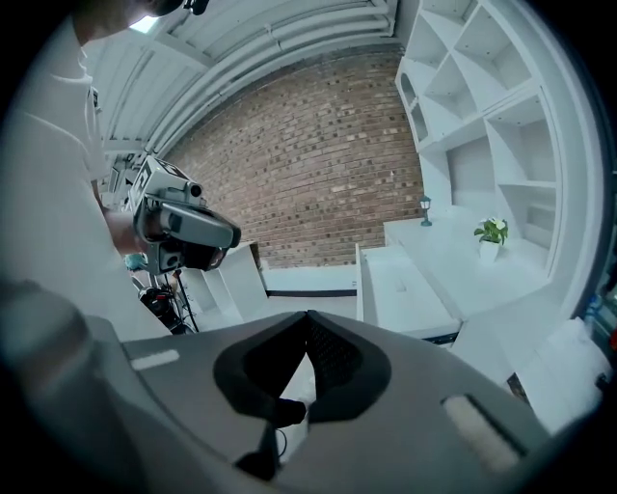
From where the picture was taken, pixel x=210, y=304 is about 1.7 meters away.
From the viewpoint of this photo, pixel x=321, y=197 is 1.3 meters away.
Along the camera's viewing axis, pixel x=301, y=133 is 1.2 meters out.
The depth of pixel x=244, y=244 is 1.5 meters.
